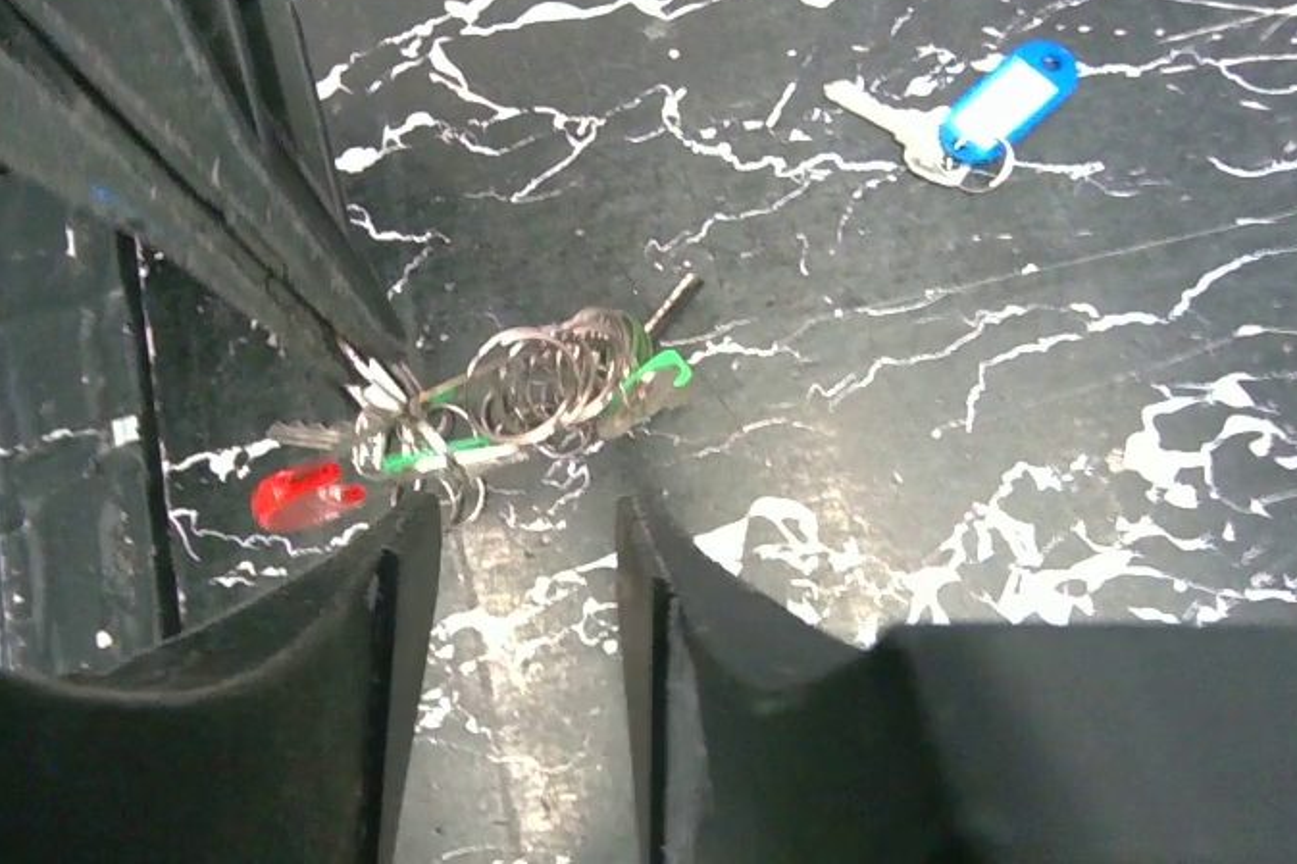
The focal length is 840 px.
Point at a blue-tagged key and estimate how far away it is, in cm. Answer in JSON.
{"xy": [1022, 93], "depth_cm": 26.0}
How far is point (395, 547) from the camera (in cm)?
11.0
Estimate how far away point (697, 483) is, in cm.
26.4
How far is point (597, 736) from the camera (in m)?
0.259
